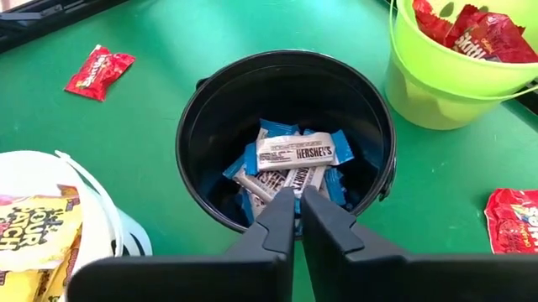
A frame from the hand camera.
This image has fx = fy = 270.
In this wrist-cam shot, is the lime green bucket at [464, 75] right of the fingers? Yes
find the forward offset of the black bucket at [290, 87] from the fingertips along the gripper's axis
Answer in inches. Tell me briefly. About 6.0 in along the axis.
In the wrist image, what vertical offset does the lime green bucket at [464, 75] have from the end effector's pointing axis (inches)? Answer in a sentence. I'd say 1.5 in up.
What's the depth of the red candy packet at [510, 212] in this frame (inches)? Answer in a sentence. The red candy packet at [510, 212] sits about 9.9 in away.
In the wrist cam, what up/down offset separates the end effector's pointing axis from the red candy packet at [510, 212] (inches)? Answer in a sentence. Offset is 3.3 in down.
what's the forward distance to the lime green bucket at [464, 75] from the fingertips along the gripper's axis
Answer in inches. Tell me briefly. Roughly 4.7 in.
To aim straight at the black bucket at [290, 87], how far up or down in the end effector's frame should the gripper travel (inches)? Tell me briefly. Should be 1.0 in up.
